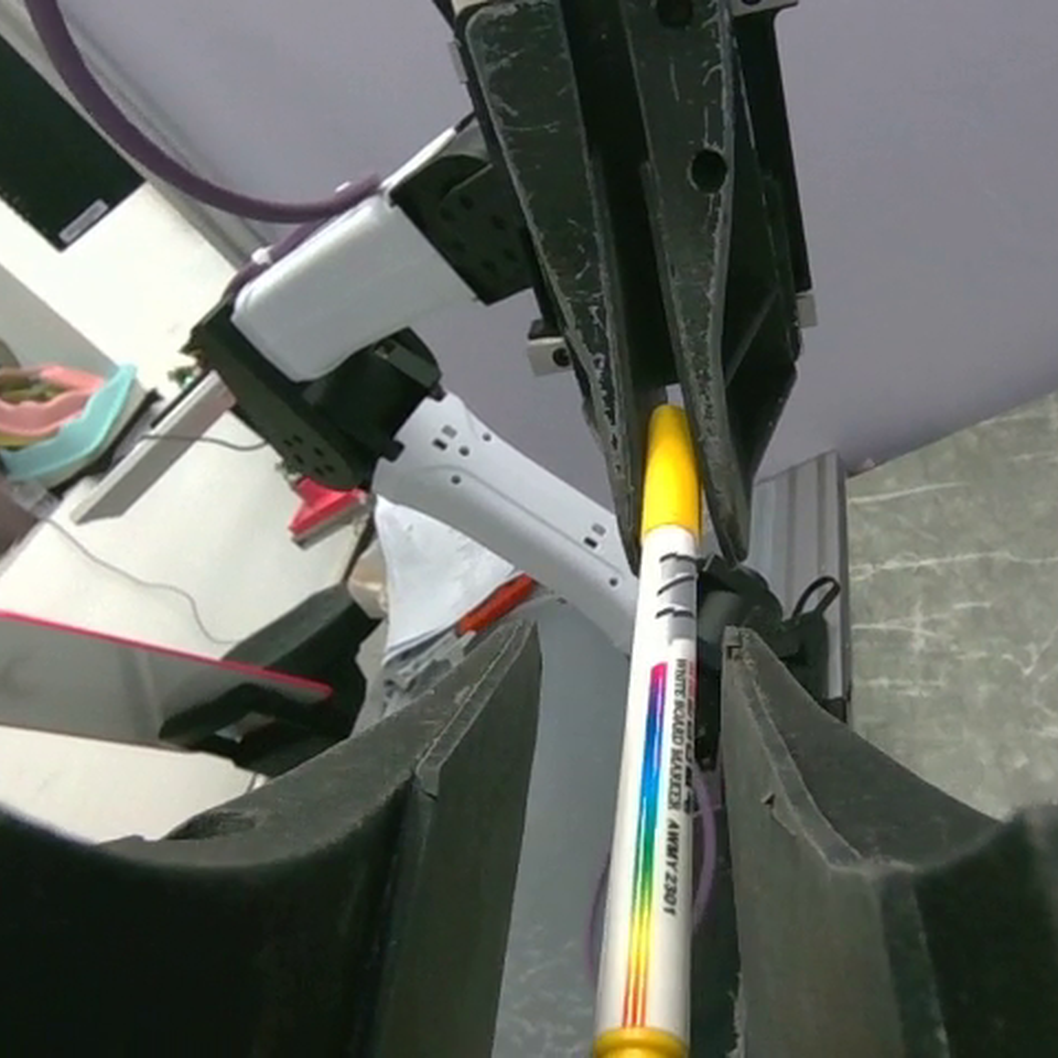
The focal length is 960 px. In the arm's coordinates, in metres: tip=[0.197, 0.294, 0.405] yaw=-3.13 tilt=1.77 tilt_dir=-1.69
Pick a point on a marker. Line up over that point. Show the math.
Marker: pixel (642, 1008)
Going straight down, the gripper lands at: (642, 662)
Gap right in the picture ≈ 0.000 m
Gap up in the picture ≈ -0.055 m
Picture right, in the arm's axes = (cos(yaw), sin(yaw)) = (cos(-3.13), sin(-3.13)) = (-1.000, -0.012)
Picture up, in the arm's axes = (-sin(yaw), cos(yaw)) = (0.012, -1.000)
Move = gap right × picture right + gap up × picture up = 0.000 × (-1.000, -0.012) + (-0.055) × (0.012, -1.000) = (-0.001, 0.055) m
New position = tip + move = (0.197, 0.294) + (-0.001, 0.055) = (0.196, 0.349) m
Length of the move = √((-0.001)² + 0.055²) = 0.055 m
Lined up before the move (within 0.02 m)? 0.055 ≥ 0.02, so no
